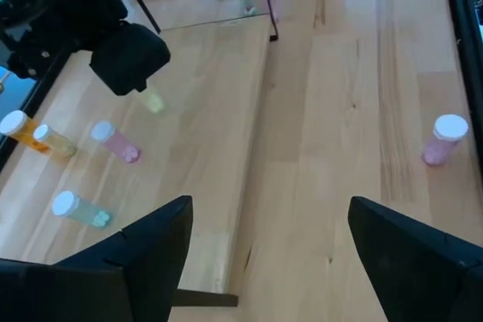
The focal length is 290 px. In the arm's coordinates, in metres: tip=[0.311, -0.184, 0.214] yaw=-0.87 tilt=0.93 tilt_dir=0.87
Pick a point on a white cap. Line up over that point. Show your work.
White cap: pixel (450, 126)
Going straight down, the gripper lands at: (300, 297)
Offset right in the picture ≈ 0.156 m
Offset up in the picture ≈ 0.132 m
Picture right, in the arm's axes = (cos(yaw), sin(yaw)) = (cos(-0.87), sin(-0.87)) = (0.645, -0.764)
Picture up, in the arm's axes = (-sin(yaw), cos(yaw)) = (0.764, 0.645)
Move = offset right × picture right + offset up × picture up = 0.156 × (0.645, -0.764) + 0.132 × (0.764, 0.645) = (0.201, -0.034) m
Target = tip + move = (0.311, -0.184) + (0.201, -0.034) = (0.512, -0.218) m
Length of the move = √(0.201² + (-0.034)²) = 0.204 m
Lined up before the move (within 0.02 m)? 0.204 ≥ 0.02, so no
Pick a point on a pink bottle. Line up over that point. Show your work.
Pink bottle: pixel (106, 134)
Going straight down, the gripper lands at: (300, 297)
Offset right in the picture ≈ -0.196 m
Offset up in the picture ≈ 0.161 m
Picture right, in the arm's axes = (cos(yaw), sin(yaw)) = (cos(-0.87), sin(-0.87)) = (0.645, -0.764)
Picture up, in the arm's axes = (-sin(yaw), cos(yaw)) = (0.764, 0.645)
Move = offset right × picture right + offset up × picture up = -0.196 × (0.645, -0.764) + 0.161 × (0.764, 0.645) = (-0.003, 0.254) m
Target = tip + move = (0.311, -0.184) + (-0.003, 0.254) = (0.308, 0.070) m
Length of the move = √((-0.003)² + 0.254²) = 0.254 m
Lined up before the move (within 0.02 m)? 0.254 ≥ 0.02, so no
